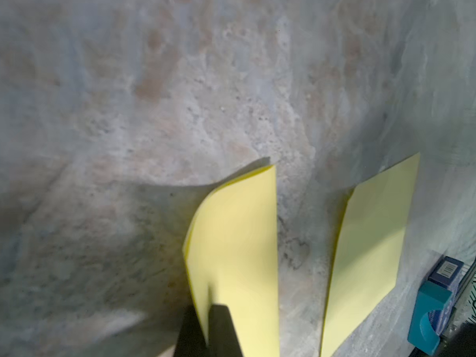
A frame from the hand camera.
| the paper at 373,228 lateral offset relative to the gripper | 4 inches right |
| the paper at 373,228 depth along approach from the gripper tips | 3 inches |
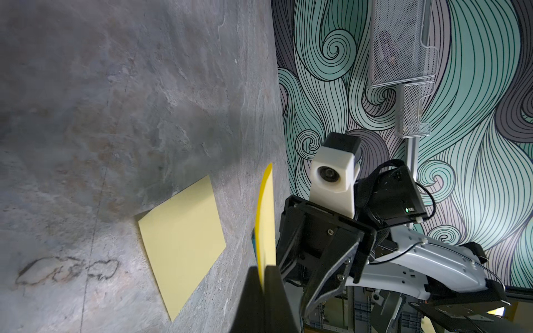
| the paper at 180,228 lateral offset relative to the gripper | 4 inches left |
| the paper at 180,228 depth along approach from the gripper tips | 4 inches |
